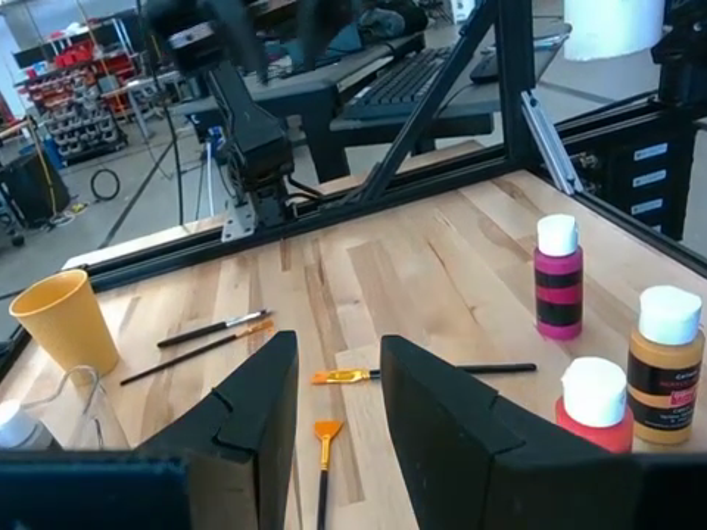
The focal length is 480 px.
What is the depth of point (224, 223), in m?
0.783
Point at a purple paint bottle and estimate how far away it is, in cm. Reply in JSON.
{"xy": [558, 255], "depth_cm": 38.6}
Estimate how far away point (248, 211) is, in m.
0.733
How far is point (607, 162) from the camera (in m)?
0.800
